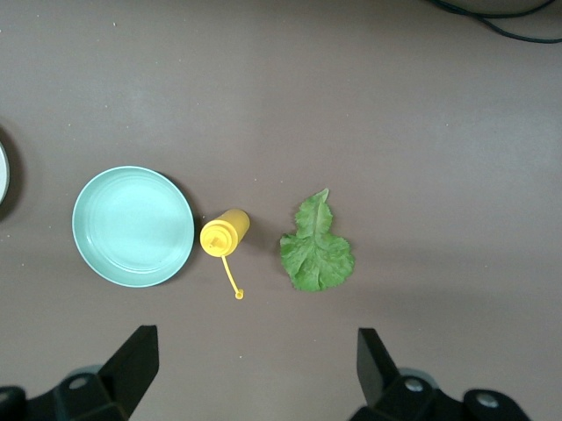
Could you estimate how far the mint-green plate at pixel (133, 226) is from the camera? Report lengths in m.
I'd say 0.561 metres.
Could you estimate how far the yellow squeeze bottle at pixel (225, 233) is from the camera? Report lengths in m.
I'd say 0.415 metres.
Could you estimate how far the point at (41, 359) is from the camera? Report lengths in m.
I'd say 0.605 metres.
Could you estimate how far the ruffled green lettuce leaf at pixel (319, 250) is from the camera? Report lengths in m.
I'd say 0.557 metres.
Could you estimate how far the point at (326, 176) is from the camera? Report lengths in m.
I'd say 0.550 metres.
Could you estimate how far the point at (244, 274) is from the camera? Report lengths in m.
I'd say 0.576 metres.
